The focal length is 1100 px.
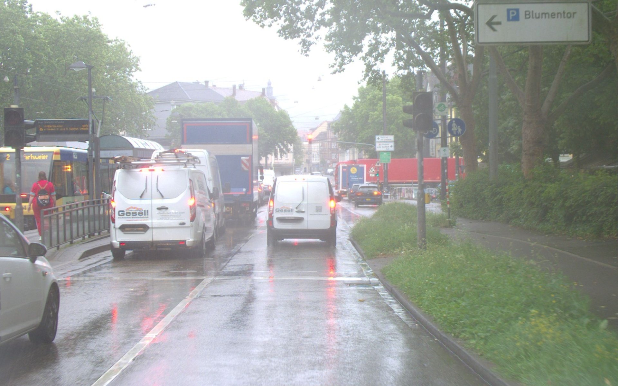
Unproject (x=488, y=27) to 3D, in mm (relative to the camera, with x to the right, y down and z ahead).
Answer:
(2855, -2523, 17358)

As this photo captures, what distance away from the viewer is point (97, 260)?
78.3 ft

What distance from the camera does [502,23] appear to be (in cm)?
1737

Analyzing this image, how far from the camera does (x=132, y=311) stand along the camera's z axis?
22.7 m

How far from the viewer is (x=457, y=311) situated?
12.0 meters

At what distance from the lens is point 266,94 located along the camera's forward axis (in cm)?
3915

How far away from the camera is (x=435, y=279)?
15.4 metres

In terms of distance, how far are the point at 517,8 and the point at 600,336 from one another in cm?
885

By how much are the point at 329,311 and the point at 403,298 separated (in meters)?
11.2

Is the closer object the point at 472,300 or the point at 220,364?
the point at 472,300

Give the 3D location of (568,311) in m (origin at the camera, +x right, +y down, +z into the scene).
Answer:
(2.40, 1.11, 10.09)

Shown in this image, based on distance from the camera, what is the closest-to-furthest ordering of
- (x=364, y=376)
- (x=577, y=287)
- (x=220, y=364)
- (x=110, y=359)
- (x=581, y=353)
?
(x=581, y=353) < (x=364, y=376) < (x=577, y=287) < (x=110, y=359) < (x=220, y=364)

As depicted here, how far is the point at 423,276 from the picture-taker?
1687 centimetres

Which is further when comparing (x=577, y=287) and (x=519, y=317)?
(x=577, y=287)

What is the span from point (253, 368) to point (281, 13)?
12.4 m

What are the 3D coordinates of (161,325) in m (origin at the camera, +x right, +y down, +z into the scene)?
(-3.00, 2.80, 22.77)

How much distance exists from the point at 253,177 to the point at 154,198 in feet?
54.1

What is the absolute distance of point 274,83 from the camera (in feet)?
128

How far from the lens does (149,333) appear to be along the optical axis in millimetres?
22781

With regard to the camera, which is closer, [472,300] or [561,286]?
[561,286]

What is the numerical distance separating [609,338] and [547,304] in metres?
1.10

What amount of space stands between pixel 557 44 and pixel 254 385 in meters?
24.2

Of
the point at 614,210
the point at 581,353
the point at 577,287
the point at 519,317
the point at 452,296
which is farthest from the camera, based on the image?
the point at 614,210
